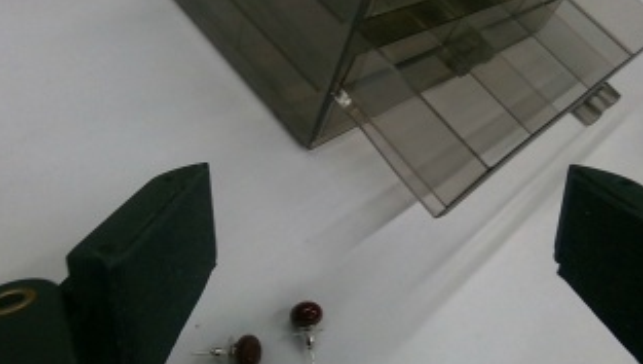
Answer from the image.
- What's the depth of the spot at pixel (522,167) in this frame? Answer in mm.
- The depth is 242 mm.
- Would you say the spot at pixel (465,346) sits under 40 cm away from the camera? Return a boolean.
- True
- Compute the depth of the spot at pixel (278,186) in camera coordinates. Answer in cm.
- The depth is 19.3 cm.
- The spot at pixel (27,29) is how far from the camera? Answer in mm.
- About 203 mm.
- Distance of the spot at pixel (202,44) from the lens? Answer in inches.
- I'd say 8.9 in.
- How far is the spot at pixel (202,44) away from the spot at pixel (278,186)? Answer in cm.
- I'd say 8.9 cm.
